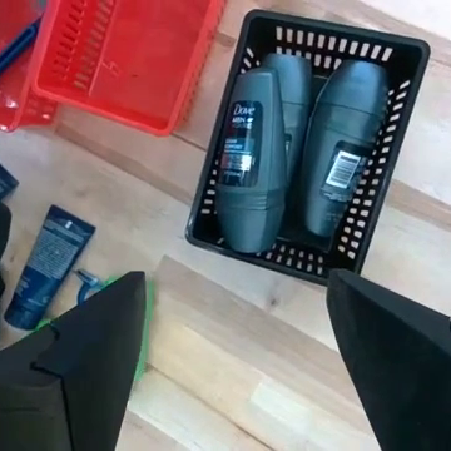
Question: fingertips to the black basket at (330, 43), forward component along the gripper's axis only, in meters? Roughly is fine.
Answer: 0.19 m

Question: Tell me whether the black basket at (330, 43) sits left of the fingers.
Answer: no

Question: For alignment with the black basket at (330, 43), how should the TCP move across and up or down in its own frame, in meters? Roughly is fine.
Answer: 0.07 m right / 0.07 m up

